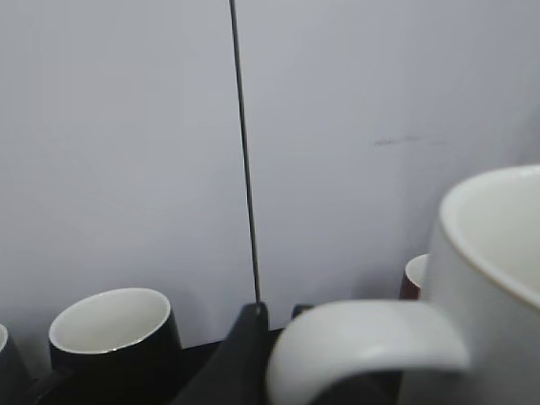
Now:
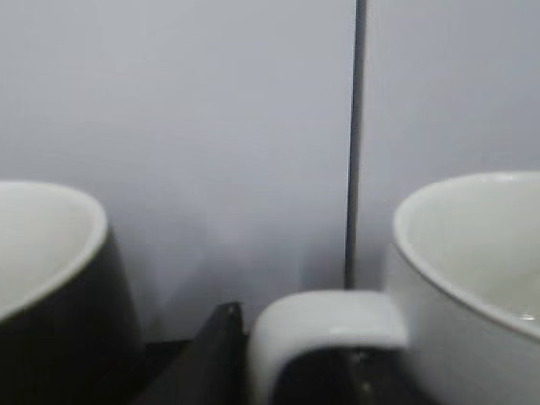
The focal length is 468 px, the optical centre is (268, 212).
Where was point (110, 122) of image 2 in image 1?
[149, 257]
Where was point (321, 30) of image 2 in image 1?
[233, 215]
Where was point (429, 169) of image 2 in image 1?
[285, 261]
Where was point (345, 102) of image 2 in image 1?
[247, 239]
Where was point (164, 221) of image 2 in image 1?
[173, 295]
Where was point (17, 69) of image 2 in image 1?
[112, 241]
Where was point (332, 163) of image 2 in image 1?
[244, 263]
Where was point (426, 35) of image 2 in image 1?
[274, 213]
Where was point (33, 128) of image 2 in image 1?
[117, 263]
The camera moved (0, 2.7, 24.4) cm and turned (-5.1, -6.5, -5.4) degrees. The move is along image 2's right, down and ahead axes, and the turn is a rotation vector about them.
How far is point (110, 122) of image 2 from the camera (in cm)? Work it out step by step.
Match in image 1: (149, 257)
Lens distortion: small
With the camera's turn undone = (149, 257) rotated by (5.1, 6.5, 5.4) degrees = (203, 206)
Parallax in x = 203 - 110 = 93 px
Pixels from centre = 203 - 268 = -65 px
Depth = (focal length · move right - pixels from centre · move ahead) / parallax = (468 · 0 - (-65) · 24.4) / 93 = (0 - (-1586)) / 93 = 1586 / 93 = 17.1 cm
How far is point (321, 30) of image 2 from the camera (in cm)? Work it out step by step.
Match in image 1: (233, 215)
Lens distortion: small
With the camera's turn undone = (233, 215) rotated by (5.1, 6.5, 5.4) degrees = (288, 172)
Parallax in y = 172 - 30 = 142 px
Pixels from centre = 172 - 212 = -40 px
Depth = (focal length · move down - pixels from centre · move ahead) / parallax = (468 · 2.7 - (-40) · 24.4) / 142 = (1263.6 - (-976)) / 142 = 2239.6 / 142 = 15.8 cm
